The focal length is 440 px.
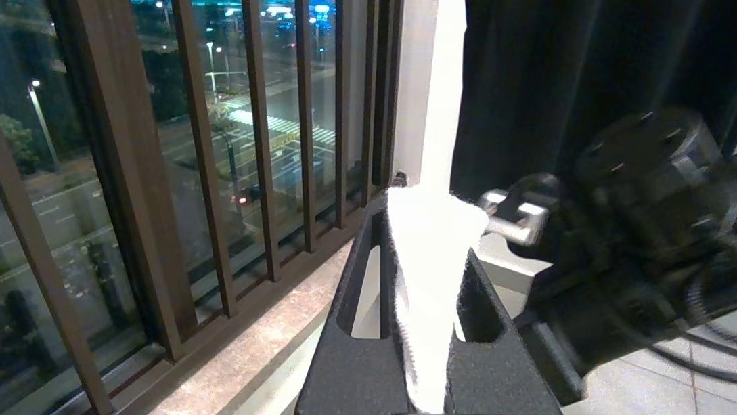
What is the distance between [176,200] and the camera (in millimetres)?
719

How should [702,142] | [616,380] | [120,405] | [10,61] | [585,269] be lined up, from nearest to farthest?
1. [702,142]
2. [585,269]
3. [10,61]
4. [120,405]
5. [616,380]

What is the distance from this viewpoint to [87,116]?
1.774ft

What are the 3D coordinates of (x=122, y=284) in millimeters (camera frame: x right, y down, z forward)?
(-374, 117, 662)

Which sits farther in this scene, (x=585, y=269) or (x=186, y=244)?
(x=186, y=244)

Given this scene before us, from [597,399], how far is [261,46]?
1.115 metres

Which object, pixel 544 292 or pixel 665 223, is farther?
pixel 544 292

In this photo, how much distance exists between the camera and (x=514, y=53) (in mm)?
699

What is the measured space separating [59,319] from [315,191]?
0.536 meters

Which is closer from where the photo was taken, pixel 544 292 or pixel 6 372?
pixel 544 292

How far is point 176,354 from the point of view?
71.7 centimetres

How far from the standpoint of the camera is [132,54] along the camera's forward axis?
55.7 cm

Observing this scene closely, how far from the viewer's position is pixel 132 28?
1.800 ft

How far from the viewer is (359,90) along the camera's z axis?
3.611 feet

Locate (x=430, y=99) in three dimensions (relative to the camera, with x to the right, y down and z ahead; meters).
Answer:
(0.177, -0.309, 1.285)

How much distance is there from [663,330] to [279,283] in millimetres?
773

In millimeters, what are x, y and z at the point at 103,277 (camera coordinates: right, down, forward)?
(-384, 102, 630)

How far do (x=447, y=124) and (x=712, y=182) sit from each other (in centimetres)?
112.1

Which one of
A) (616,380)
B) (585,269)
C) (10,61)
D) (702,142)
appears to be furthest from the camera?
(616,380)

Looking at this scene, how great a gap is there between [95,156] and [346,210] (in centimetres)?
65.4

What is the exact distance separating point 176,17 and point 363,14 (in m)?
0.533

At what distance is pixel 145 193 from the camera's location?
0.620m

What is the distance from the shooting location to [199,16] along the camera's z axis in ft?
2.182
